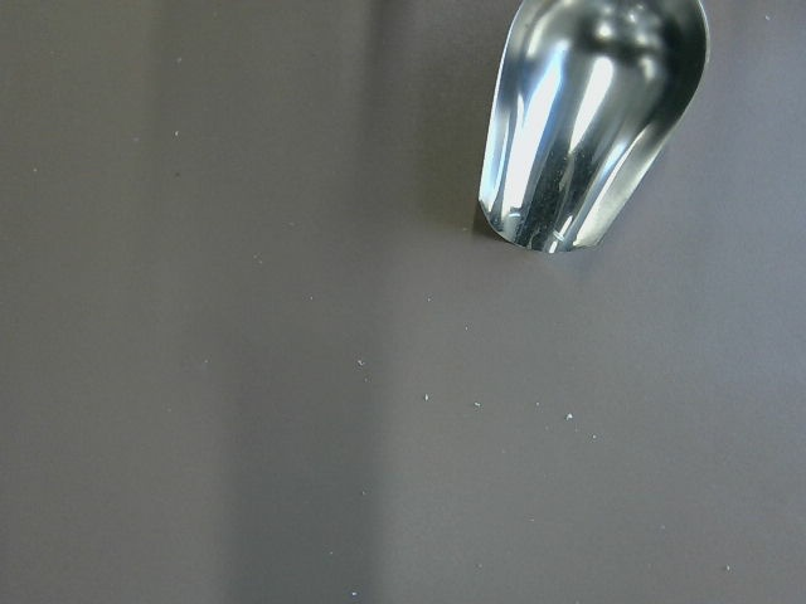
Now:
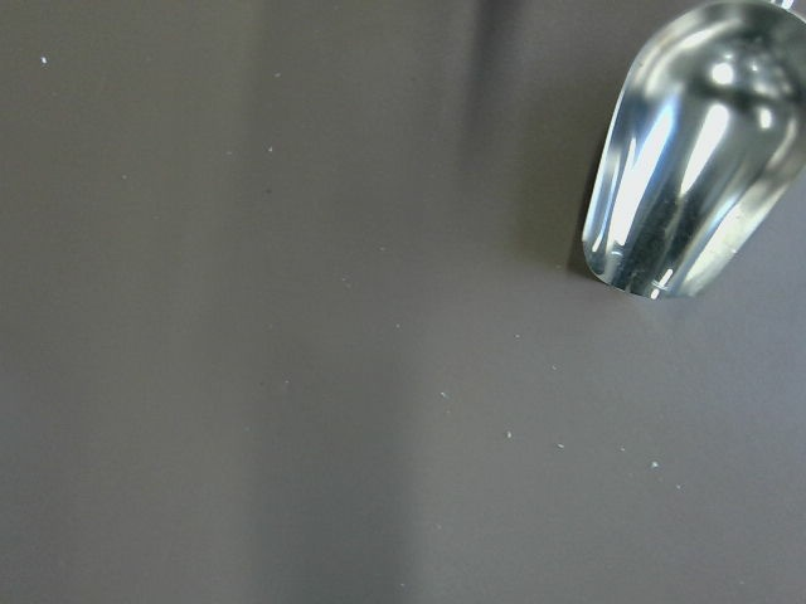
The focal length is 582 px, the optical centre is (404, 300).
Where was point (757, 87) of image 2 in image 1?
[638, 37]
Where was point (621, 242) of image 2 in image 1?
[517, 204]
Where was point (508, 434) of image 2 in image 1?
[425, 397]
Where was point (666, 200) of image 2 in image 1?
[558, 155]
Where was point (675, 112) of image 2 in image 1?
[562, 68]
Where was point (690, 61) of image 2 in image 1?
[572, 16]
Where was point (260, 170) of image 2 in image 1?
[167, 154]
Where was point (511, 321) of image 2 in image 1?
[422, 286]
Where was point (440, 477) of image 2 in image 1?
[363, 443]
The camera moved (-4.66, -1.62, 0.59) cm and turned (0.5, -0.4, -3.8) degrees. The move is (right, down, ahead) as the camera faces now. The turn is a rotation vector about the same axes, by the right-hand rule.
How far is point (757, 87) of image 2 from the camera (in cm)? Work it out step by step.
In image 1: (638, 37)
Lens distortion: small
Without the rotation = (638, 37) rotated by (-0.5, 0.4, 3.8) degrees = (659, 59)
Parallax in x = 659 - 757 = -98 px
Pixels from centre = 659 - 404 = 255 px
Depth = (focal length * move right - pixels from centre * move ahead) / parallax = (582 * (-4.66) - 255 * 0.59) / (-98) = (-2712.12 - 150.45) / (-98) = -2862.57 / (-98) = 29.2 cm
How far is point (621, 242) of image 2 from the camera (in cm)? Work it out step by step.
In image 1: (517, 204)
Lens distortion: small
Without the rotation = (517, 204) rotated by (-0.5, 0.4, 3.8) degrees = (527, 217)
Parallax in x = 527 - 621 = -94 px
Pixels from centre = 527 - 404 = 123 px
Depth = (focal length * move right - pixels from centre * move ahead) / parallax = (582 * (-4.66) - 123 * 0.59) / (-94) = (-2712.12 - 72.57) / (-94) = -2784.69 / (-94) = 29.6 cm
